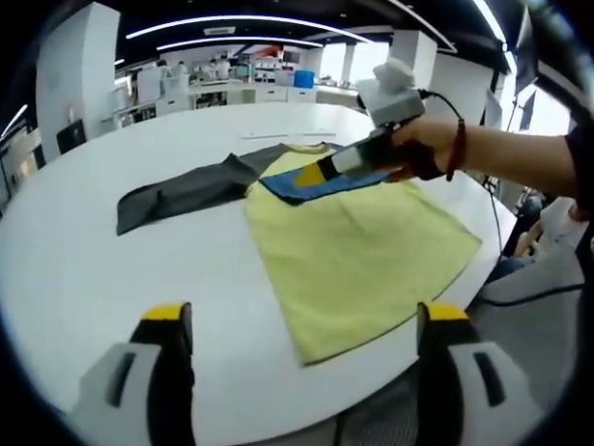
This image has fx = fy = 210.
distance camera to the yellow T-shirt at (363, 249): 24.8 centimetres
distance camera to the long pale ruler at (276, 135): 55.3 centimetres
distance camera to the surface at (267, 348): 15.0 centimetres
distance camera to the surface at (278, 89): 208.1 centimetres
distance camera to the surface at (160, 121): 73.4 centimetres
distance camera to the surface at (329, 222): 28.0 centimetres
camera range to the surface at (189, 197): 28.9 centimetres
